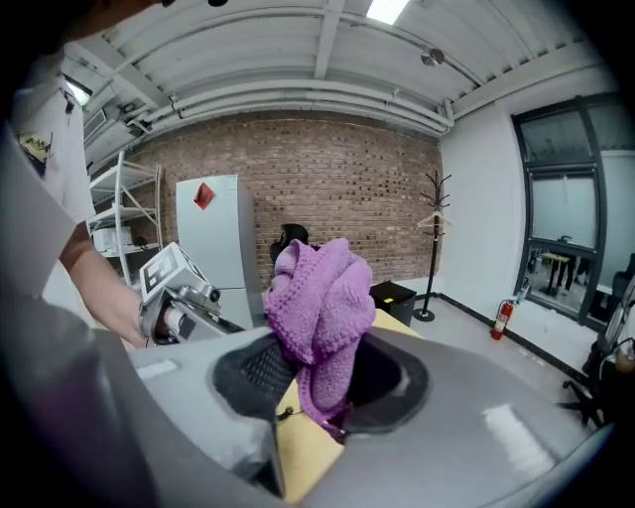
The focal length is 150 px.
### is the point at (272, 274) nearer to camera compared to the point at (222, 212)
No

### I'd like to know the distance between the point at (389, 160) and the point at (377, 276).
1.49 m

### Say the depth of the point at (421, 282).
2.01 m

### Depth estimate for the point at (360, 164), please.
1.58 m

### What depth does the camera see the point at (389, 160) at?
1.62 m

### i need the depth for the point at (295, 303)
0.08 m

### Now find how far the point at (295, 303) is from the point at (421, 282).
2.49 m

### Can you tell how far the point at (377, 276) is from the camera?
1.88 m

